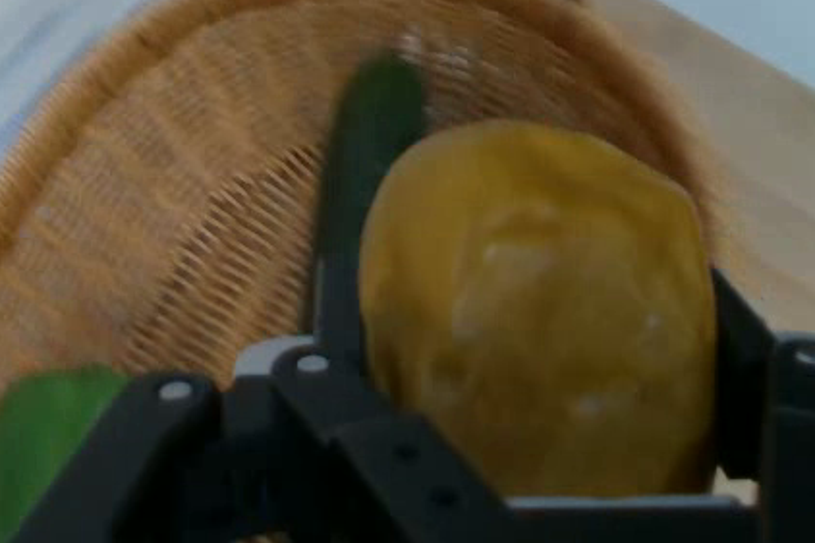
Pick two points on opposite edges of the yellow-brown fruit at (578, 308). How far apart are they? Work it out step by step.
Real span ≈ 4.6 cm
Endpoints: (362, 308), (713, 308)
Apparent span = 713 − 362 = 351 px
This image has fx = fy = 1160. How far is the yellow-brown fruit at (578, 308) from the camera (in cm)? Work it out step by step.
Distance = focal length × real span / apparent span = 1160 × 4.6 / 351 = 15.2 cm
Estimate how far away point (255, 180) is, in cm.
51.8
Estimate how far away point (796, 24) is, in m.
0.50
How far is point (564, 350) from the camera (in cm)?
14.5
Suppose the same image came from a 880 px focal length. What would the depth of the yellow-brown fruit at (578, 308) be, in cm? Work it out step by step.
Distance = focal length × real span / apparent span = 880 × 4.6 / 351 = 11.5 cm
